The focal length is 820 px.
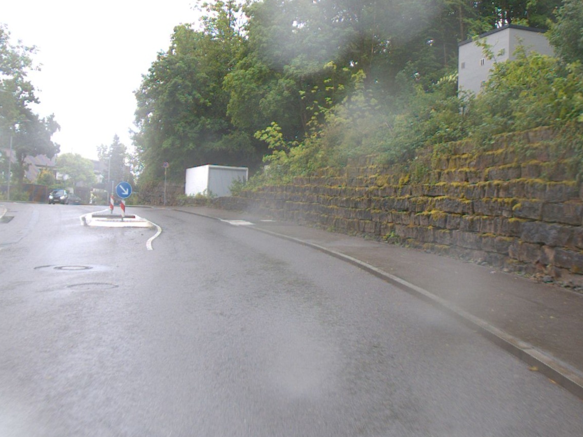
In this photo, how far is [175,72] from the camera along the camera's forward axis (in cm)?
6258

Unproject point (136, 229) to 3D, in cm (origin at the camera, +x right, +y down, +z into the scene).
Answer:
(-572, 38, 3046)

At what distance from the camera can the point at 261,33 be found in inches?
1972

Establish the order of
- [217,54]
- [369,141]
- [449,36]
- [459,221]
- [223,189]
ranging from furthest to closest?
[217,54] → [223,189] → [449,36] → [369,141] → [459,221]

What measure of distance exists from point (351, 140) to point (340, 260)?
1398 cm

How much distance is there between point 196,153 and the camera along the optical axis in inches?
2516

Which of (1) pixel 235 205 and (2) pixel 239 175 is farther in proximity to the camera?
(2) pixel 239 175

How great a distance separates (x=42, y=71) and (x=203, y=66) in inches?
641

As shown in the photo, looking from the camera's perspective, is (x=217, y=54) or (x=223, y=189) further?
(x=217, y=54)

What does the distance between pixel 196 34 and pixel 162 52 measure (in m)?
3.08

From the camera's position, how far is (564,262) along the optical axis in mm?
13594

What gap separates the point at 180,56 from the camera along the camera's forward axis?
223 ft

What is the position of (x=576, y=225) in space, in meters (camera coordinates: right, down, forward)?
(4.67, 0.11, 13.53)

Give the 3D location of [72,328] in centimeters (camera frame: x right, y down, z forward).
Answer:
(-244, 116, 919)

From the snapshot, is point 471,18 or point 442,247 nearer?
point 442,247

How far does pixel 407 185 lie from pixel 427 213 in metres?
3.20

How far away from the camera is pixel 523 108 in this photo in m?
17.4

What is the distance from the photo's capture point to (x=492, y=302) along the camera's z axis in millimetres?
11215

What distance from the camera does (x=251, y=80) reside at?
1959 inches

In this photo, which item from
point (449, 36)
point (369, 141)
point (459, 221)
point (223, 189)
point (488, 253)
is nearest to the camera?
point (488, 253)

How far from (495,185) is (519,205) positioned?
1558 millimetres

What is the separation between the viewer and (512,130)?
18.6m

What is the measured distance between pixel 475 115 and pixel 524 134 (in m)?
5.27
